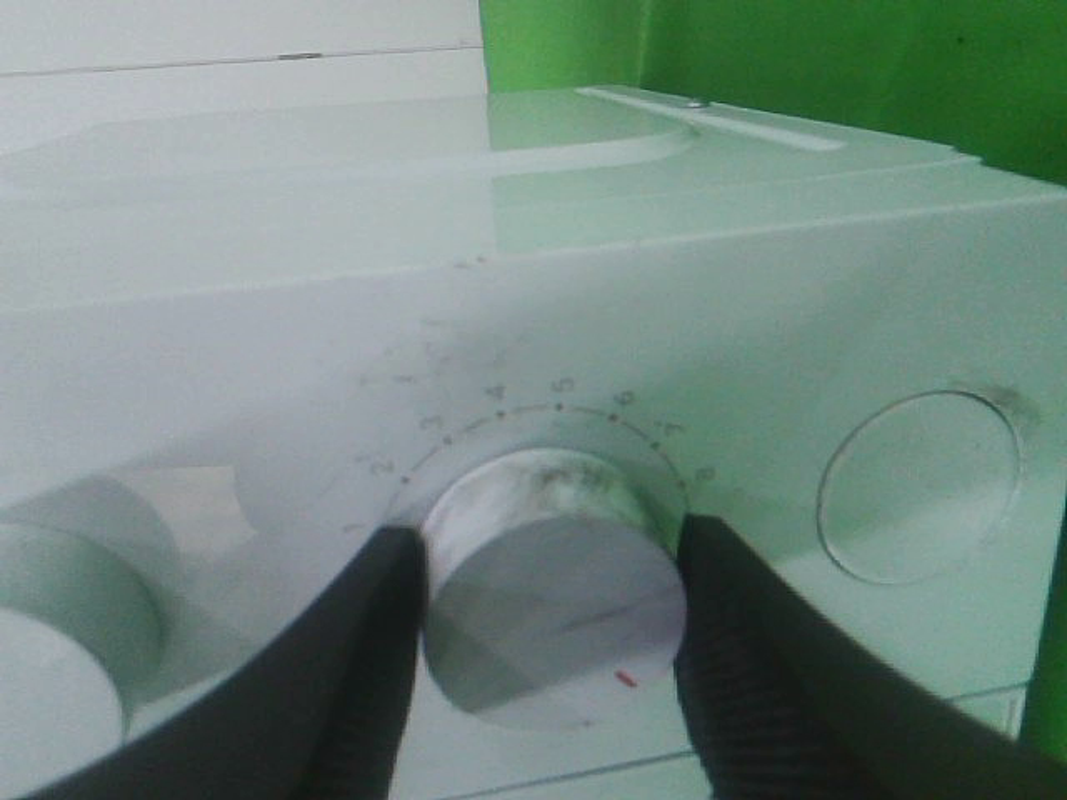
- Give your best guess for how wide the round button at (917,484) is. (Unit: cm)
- approximately 3.5 cm
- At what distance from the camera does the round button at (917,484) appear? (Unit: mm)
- approximately 135 mm
